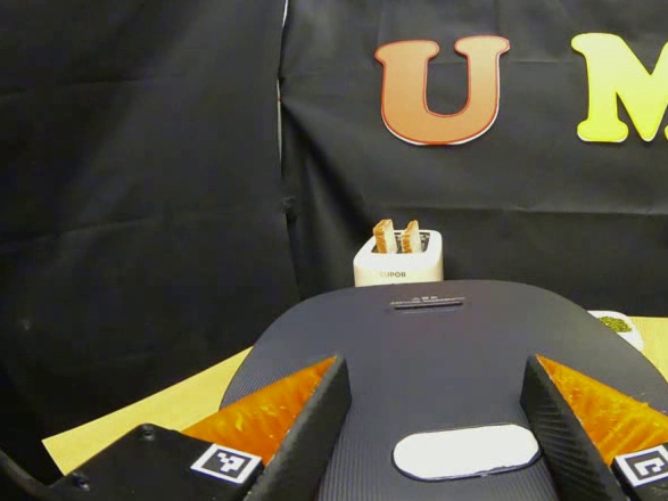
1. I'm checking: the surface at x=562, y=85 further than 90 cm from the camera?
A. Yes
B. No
B
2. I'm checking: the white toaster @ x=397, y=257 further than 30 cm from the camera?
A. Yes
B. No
A
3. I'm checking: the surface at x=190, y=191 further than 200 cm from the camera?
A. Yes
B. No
B
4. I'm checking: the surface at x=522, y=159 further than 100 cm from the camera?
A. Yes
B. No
B
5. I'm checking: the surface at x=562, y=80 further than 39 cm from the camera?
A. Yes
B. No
A
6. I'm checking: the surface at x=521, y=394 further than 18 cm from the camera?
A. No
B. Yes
A
